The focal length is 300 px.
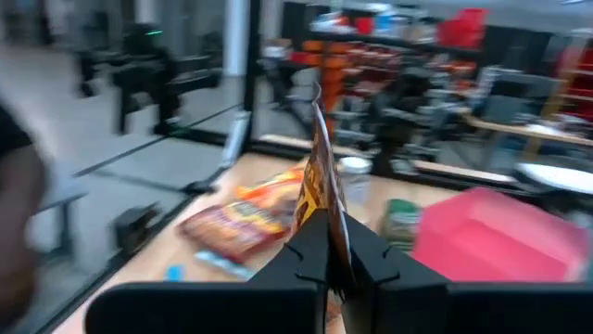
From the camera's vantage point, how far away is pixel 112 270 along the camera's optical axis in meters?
0.371

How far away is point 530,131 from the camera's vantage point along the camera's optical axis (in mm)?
1975

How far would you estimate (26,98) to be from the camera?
2981 mm

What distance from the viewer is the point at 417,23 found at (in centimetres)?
230.3

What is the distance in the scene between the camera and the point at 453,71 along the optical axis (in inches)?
91.24

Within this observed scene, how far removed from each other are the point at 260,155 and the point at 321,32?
205.0 centimetres

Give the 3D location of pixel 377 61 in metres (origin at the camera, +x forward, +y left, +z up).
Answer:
(2.330, -0.616, 0.825)

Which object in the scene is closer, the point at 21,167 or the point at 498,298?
the point at 498,298

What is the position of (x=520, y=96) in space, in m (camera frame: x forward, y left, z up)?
(2.086, -1.559, 0.496)

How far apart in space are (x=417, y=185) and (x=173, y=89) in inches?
26.86

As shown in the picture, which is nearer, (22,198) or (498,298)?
(498,298)

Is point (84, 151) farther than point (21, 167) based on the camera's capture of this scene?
Yes

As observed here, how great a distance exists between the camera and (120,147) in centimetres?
256.2

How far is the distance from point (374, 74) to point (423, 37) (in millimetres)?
459

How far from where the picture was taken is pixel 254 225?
0.437 meters

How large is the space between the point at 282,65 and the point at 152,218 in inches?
142.38

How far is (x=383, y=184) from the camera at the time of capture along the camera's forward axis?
2.375 ft

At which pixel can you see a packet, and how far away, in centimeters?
(322, 186), 10.6 centimeters
